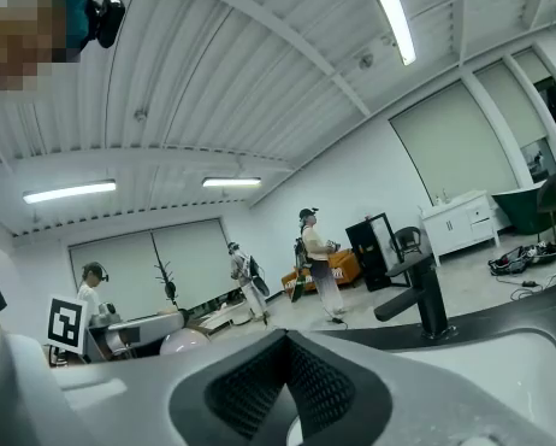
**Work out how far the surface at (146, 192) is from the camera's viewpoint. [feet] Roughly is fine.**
9

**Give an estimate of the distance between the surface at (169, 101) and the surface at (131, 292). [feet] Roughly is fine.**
11

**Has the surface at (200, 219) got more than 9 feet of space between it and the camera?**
Yep

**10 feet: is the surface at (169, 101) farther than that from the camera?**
Nope

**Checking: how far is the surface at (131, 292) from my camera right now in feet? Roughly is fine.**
9

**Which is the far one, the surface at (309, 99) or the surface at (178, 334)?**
surface at (309, 99)

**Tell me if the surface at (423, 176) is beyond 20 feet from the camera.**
Nope

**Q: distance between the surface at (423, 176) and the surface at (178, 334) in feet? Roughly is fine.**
11

